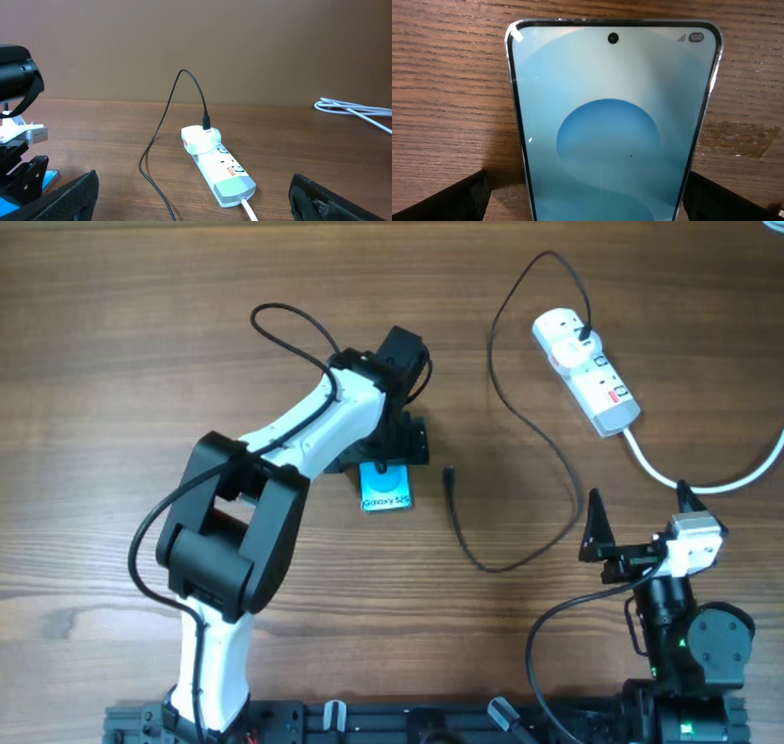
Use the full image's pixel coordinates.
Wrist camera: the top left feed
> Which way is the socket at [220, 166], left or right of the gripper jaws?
right
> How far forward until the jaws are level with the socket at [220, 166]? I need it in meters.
0.200 meters
